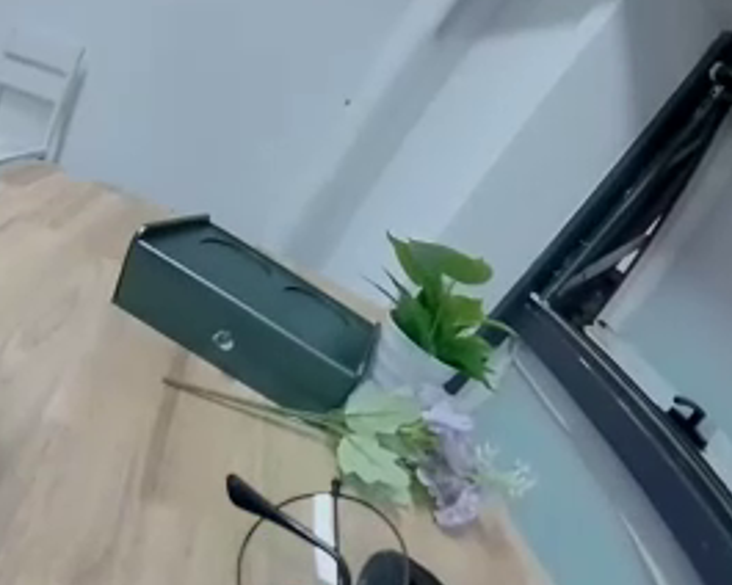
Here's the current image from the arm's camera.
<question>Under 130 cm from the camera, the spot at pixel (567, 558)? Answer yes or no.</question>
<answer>yes</answer>
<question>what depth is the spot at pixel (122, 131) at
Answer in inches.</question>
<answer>The spot at pixel (122, 131) sits about 65.0 in away.</answer>
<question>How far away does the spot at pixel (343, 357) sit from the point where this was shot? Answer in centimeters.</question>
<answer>About 38.4 cm.</answer>
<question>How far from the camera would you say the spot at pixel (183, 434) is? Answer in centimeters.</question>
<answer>Its depth is about 28.1 cm.</answer>
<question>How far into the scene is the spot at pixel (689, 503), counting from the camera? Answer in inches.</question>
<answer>The camera is 19.8 in from the spot at pixel (689, 503).</answer>
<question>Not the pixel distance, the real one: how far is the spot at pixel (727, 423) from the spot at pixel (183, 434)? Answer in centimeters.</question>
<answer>About 95.6 cm apart.</answer>
